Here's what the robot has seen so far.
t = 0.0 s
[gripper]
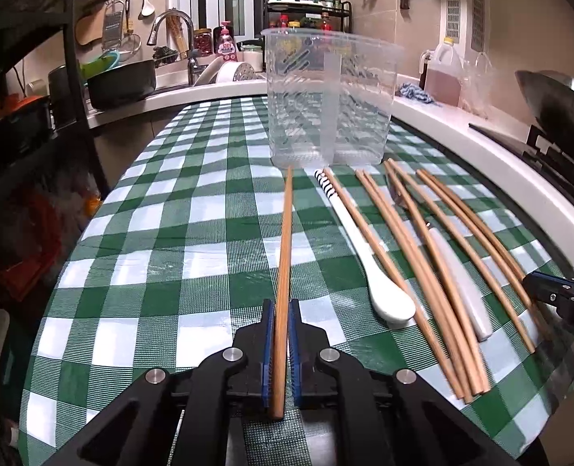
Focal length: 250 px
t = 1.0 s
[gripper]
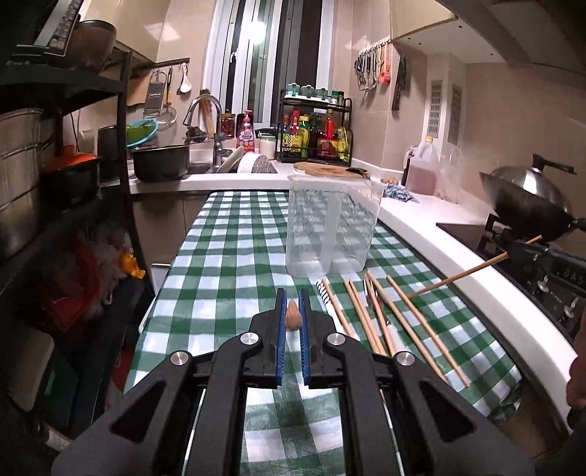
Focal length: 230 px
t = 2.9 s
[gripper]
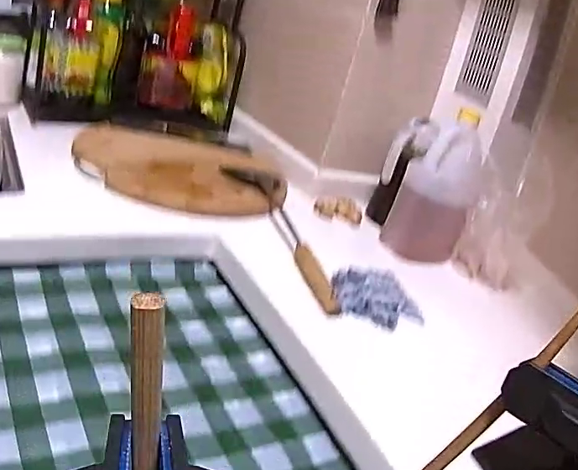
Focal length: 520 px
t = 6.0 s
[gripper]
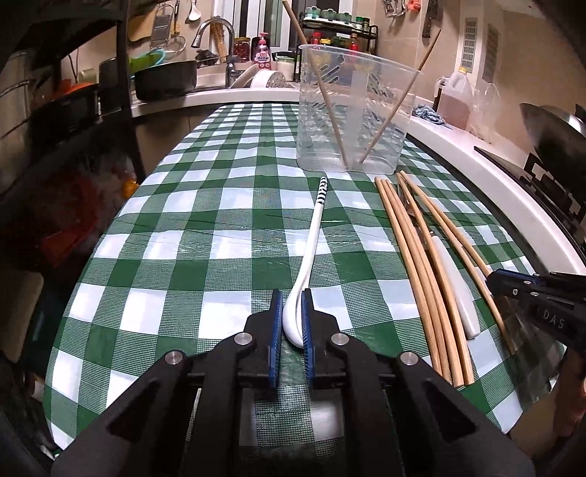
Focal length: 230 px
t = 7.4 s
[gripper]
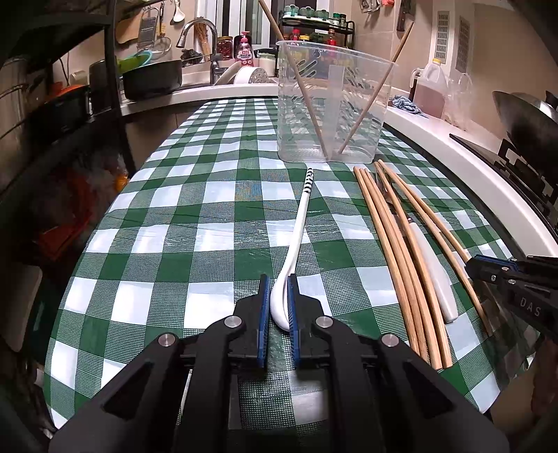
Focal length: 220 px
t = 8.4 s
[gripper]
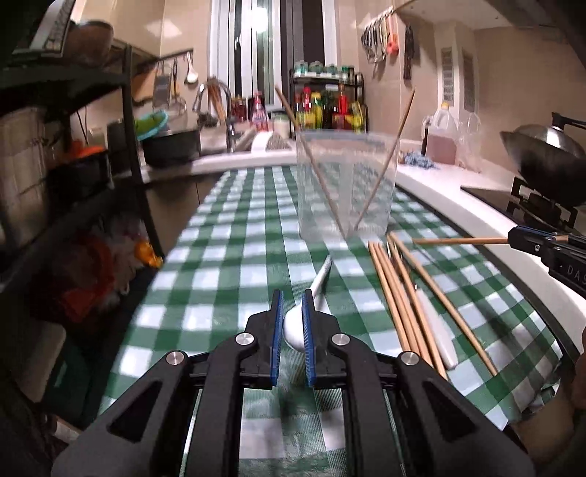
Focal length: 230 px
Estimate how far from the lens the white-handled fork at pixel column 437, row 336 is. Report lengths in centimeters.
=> Roughly 16.1cm
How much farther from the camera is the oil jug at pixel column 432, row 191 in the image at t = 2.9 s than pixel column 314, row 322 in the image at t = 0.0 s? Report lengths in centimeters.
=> 63.3cm
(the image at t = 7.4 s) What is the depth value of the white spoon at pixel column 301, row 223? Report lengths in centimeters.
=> Roughly 17.3cm
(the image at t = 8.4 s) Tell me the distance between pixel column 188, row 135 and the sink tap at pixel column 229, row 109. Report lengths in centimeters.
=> Roughly 49.3cm
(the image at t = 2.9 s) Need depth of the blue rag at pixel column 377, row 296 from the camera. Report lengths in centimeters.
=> Roughly 60.1cm
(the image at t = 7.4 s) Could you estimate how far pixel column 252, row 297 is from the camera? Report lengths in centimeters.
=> Roughly 9.7cm
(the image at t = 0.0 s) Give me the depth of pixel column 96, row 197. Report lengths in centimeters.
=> Roughly 65.2cm
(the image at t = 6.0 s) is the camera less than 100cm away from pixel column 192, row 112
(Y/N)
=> Y
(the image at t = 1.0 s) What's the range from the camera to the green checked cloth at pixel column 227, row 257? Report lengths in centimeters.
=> Roughly 39.2cm
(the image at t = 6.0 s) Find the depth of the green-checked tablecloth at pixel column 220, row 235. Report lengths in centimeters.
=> Roughly 17.2cm
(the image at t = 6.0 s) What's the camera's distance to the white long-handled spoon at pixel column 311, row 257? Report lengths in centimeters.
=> Roughly 15.9cm
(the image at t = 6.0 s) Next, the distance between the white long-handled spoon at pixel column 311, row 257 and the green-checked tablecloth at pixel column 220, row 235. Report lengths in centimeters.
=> Roughly 7.4cm
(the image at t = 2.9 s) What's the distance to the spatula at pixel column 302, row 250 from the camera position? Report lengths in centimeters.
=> Roughly 64.5cm
